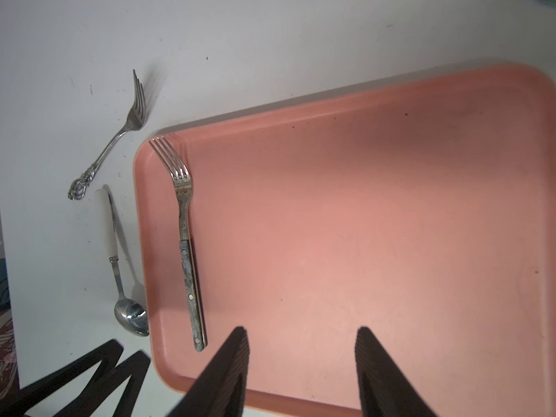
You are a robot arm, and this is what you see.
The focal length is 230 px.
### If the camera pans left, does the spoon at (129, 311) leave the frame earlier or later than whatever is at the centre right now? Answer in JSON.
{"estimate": "later"}

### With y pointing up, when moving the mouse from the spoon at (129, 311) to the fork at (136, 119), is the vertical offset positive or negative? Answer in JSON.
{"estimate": "positive"}

